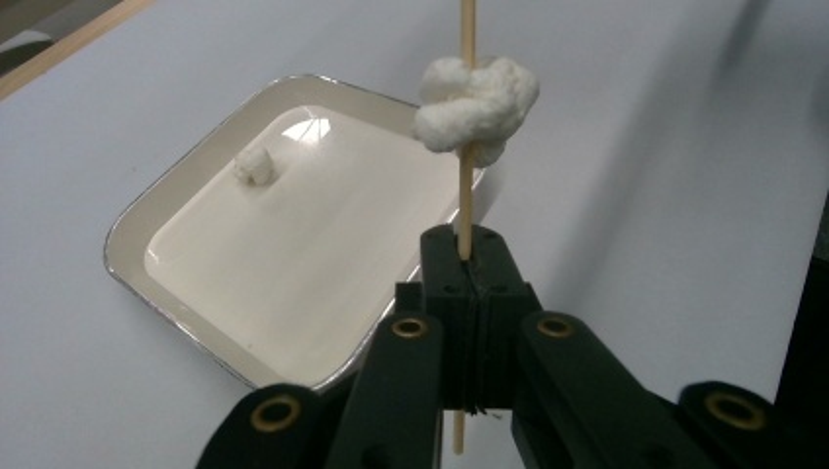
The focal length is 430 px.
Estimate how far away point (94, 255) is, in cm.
22.6
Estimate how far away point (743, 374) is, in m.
0.147
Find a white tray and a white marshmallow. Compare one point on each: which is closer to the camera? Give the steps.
White tray: pixel (268, 264), depth ≈ 20.2 cm
White marshmallow: pixel (479, 102), depth ≈ 8.8 cm
Comparison: 8.8 < 20.2
Closer: white marshmallow
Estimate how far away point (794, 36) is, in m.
0.231
